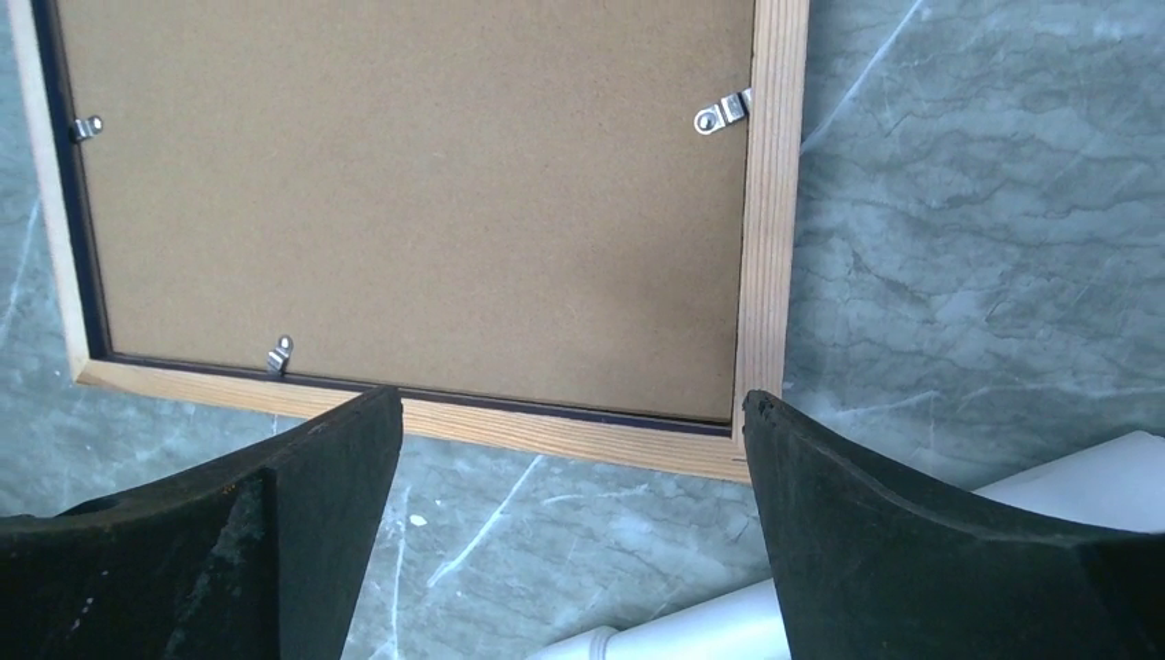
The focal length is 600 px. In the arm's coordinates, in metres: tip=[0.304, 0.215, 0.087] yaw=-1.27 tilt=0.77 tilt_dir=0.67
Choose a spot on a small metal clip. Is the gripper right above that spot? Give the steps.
Small metal clip: at (730, 110)
Spot straight below the gripper: (639, 351)
Gap right in the picture ≈ 0.030 m
Gap up in the picture ≈ 0.079 m
Picture right, in the arm's axes = (cos(yaw), sin(yaw)) = (cos(-1.27), sin(-1.27)) = (0.296, -0.955)
Picture up, in the arm's axes = (-sin(yaw), cos(yaw)) = (0.955, 0.296)
Move = gap right × picture right + gap up × picture up = 0.030 × (0.296, -0.955) + 0.079 × (0.955, 0.296) = (0.084, -0.005) m
New position = tip + move = (0.304, 0.215) + (0.084, -0.005) = (0.388, 0.210) m
Length of the move = √(0.084² + (-0.005)²) = 0.084 m
Lined up (within 0.02 m)? 0.084 ≥ 0.02, so no
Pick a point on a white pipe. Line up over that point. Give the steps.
White pipe: at (1098, 487)
Spot straight below the gripper: (639, 351)
Gap right in the picture ≈ 0.134 m
Gap up in the picture ≈ -0.028 m
Picture right, in the arm's axes = (cos(yaw), sin(yaw)) = (cos(-1.27), sin(-1.27)) = (0.296, -0.955)
Picture up, in the arm's axes = (-sin(yaw), cos(yaw)) = (0.955, 0.296)
Move = gap right × picture right + gap up × picture up = 0.134 × (0.296, -0.955) + (-0.028) × (0.955, 0.296) = (0.013, -0.136) m
New position = tip + move = (0.304, 0.215) + (0.013, -0.136) = (0.317, 0.079) m
Length of the move = √(0.013² + (-0.136)²) = 0.137 m
Lined up before moving (within 0.02 m)? 0.137 ≥ 0.02, so no
